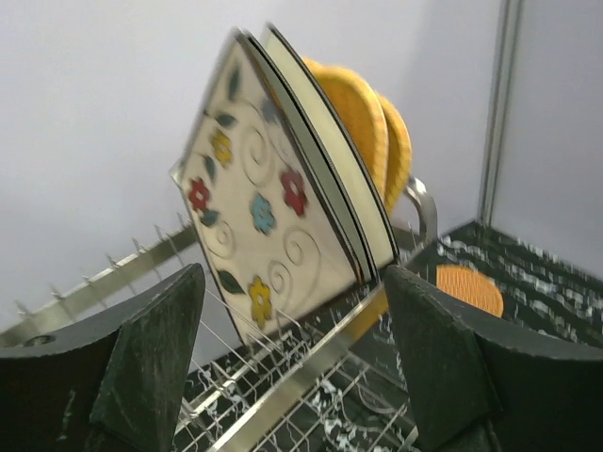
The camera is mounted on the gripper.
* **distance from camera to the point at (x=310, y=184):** 25.3 centimetres
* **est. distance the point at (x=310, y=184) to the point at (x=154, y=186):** 34.9 centimetres
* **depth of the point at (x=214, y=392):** 67.0 centimetres
